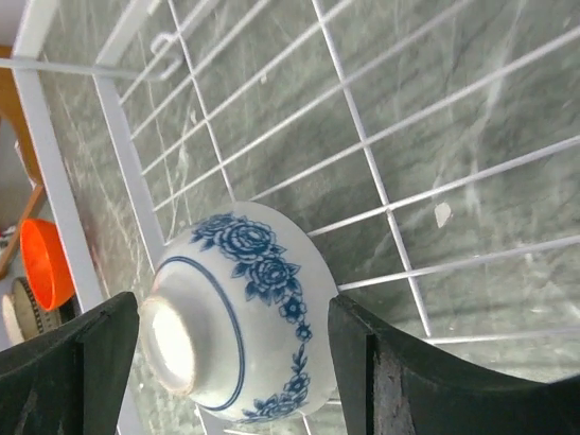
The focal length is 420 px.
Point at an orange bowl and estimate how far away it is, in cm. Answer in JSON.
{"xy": [53, 264], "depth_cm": 45.9}
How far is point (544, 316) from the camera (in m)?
0.167
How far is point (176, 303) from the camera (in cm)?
17.8
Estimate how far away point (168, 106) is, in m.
0.330
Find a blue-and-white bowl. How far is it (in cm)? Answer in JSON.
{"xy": [234, 312], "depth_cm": 17.0}
